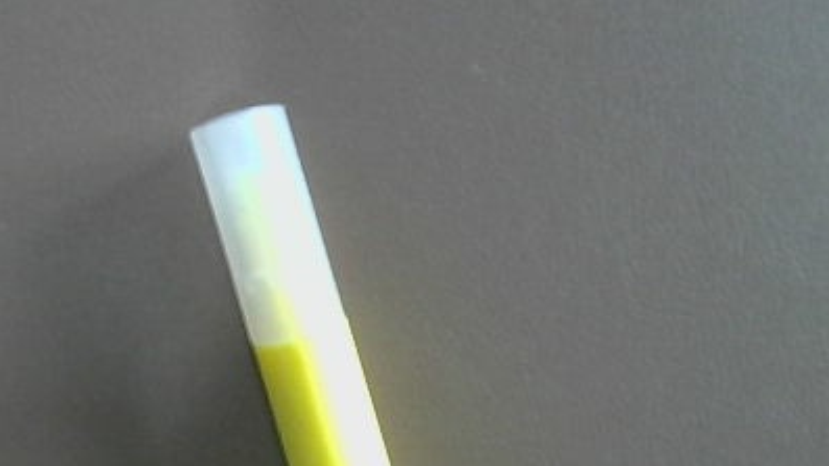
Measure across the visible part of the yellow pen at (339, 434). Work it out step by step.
Actual size ≈ 1.5 cm
Edge pixels: (285, 450), (377, 423)
Size in pixels = √((377 - 285)² + (450 - 423)²) = 96 px
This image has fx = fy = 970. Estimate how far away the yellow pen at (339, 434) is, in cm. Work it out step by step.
Depth = focal length × actual size / size in pixels = 970 × 1.5 / 96 = 15.2 cm
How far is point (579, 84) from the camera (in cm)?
15.9
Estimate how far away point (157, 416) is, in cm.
15.9
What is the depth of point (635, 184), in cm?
16.0
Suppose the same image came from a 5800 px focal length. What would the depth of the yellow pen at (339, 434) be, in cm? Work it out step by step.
Depth = focal length × actual size / size in pixels = 5800 × 1.5 / 96 = 90.6 cm
